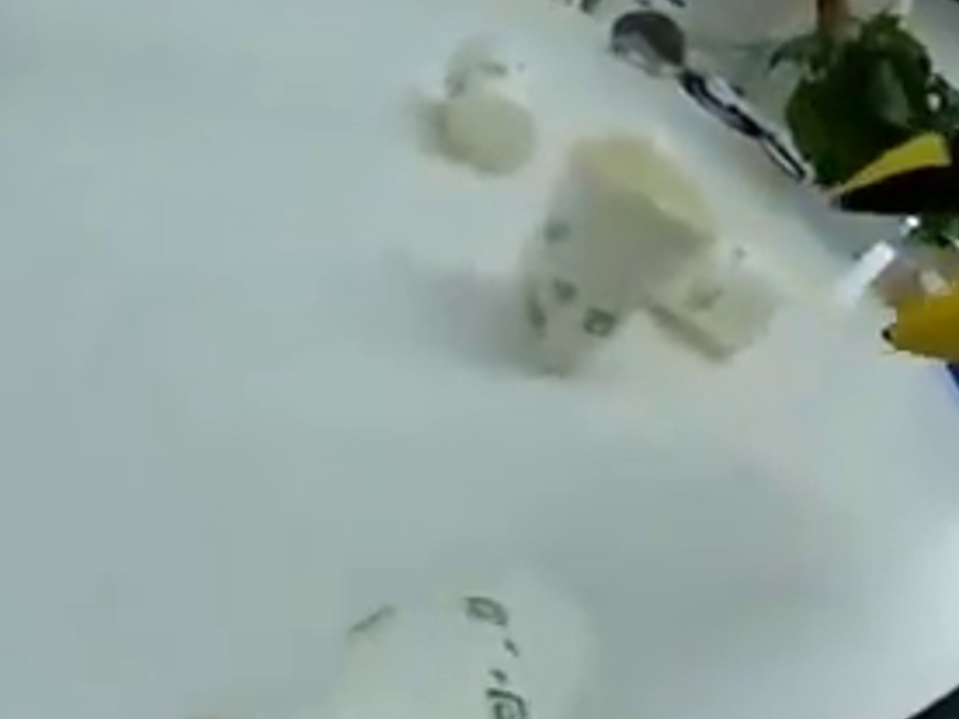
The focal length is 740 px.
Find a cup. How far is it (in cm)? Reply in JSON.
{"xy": [627, 227], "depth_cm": 26.8}
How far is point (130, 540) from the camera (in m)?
0.19
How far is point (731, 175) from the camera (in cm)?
78.5
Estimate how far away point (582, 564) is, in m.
0.27
